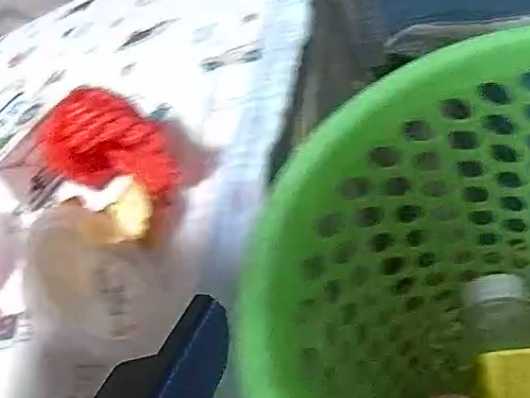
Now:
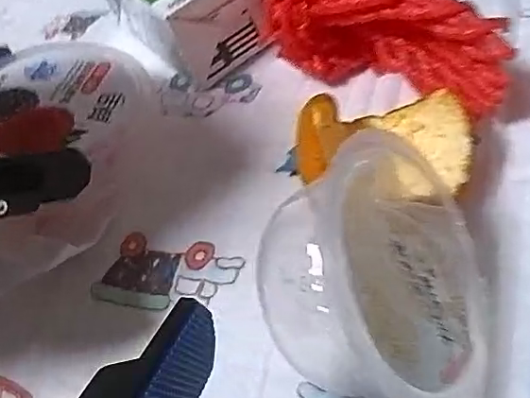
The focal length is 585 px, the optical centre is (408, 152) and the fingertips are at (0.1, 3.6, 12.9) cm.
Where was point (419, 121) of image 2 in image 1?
[126, 199]
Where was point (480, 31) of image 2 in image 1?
[144, 134]
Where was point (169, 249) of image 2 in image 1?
[13, 312]
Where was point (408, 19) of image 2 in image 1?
[111, 138]
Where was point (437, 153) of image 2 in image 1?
[131, 216]
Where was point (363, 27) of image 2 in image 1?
[96, 149]
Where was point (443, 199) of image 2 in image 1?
[131, 244]
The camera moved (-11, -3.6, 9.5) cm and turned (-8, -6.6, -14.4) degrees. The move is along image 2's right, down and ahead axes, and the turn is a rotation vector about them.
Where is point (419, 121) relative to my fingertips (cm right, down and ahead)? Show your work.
In image 1: (126, 199)
Lens distortion: too large to triangulate
Estimated depth ≈ 18.1 cm
Right of the camera = (x − centre x) × depth ÷ focal length = (419 − 408) × 18.1 ÷ 585 = 0.3 cm
Down from the camera = (y − centre y) × depth ÷ focal length = (121 − 152) × 18.1 ÷ 585 = -1.0 cm
From the fingertips = (right, down, depth) − fingertips = (0.3, -1.0, 18.1) − (0.1, 3.6, 12.9) = (0.2, -4.6, 5.2) cm
Between the fingers? no
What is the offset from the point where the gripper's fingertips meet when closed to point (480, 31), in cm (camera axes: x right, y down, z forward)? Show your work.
In image 1: (144, 134)
Lens distortion: too large to triangulate
Estimated depth ≈ 17.9 cm
Right of the camera = (x − centre x) × depth ÷ focal length = (480 − 408) × 17.9 ÷ 585 = 2.2 cm
Down from the camera = (y − centre y) × depth ÷ focal length = (31 − 152) × 17.9 ÷ 585 = -3.7 cm
From the fingertips = (right, down, depth) − fingertips = (2.2, -3.7, 17.9) − (0.1, 3.6, 12.9) = (2.1, -7.3, 5.0) cm
Between the fingers? no
